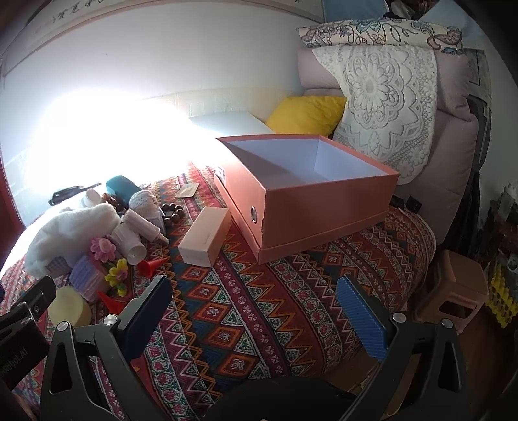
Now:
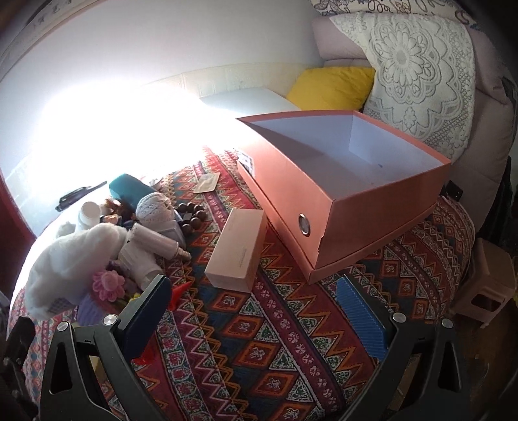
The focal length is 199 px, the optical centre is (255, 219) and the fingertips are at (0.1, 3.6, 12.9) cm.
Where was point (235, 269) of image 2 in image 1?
[201, 245]
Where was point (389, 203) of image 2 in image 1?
[323, 200]
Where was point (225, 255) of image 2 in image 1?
[194, 236]
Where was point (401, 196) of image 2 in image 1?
[336, 196]
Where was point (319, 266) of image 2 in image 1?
[265, 246]
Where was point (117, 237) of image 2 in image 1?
[115, 216]
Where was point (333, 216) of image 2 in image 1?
[268, 203]
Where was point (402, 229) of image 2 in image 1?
[348, 229]
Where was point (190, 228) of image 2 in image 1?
[170, 221]
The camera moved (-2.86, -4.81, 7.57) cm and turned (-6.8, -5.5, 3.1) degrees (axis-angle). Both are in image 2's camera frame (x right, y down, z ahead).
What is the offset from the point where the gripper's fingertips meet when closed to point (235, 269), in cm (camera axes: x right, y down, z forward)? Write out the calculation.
Same point in image 1: (201, 245)
Lens distortion: small
Without the rotation = (201, 245) rotated by (6.8, 5.5, -3.1) degrees = (222, 223)
Disparity in y = 223 - 269 = -46 px
Pixels from centre = 223 - 219 = 4 px
Depth = (focal length * move down - pixels from centre * move ahead) / disparity = (199 * (-4.81) - 4 * 7.57) / (-46) = (-957.19 - 30.28) / (-46) = -987.47 / (-46) = 21.5 cm
Right of the camera = (x - centre x) * depth / focal length = (235 - 255) * 21.5 / 199 = -2.2 cm
Down from the camera = (y - centre y) * depth / focal length = (269 - 219) * 21.5 / 199 = 5.4 cm
From the fingertips = (right, down, depth) - fingertips = (-2.2, 5.4, 21.5) - (0.1, 3.6, 12.9) = (-2.3, 1.8, 8.6) cm
Would the fingertips close on that exact spot? no
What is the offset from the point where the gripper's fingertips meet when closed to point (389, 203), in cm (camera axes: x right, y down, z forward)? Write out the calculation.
Same point in image 1: (323, 200)
Lens distortion: too large to triangulate
Depth ≈ 19.0 cm
Right of the camera ≈ 15.4 cm
Down from the camera ≈ -1.9 cm
From the fingertips = (right, down, depth) - fingertips = (15.4, -1.9, 19.0) - (0.1, 3.6, 12.9) = (15.3, -5.5, 6.1) cm
Would the fingertips close on that exact spot? no
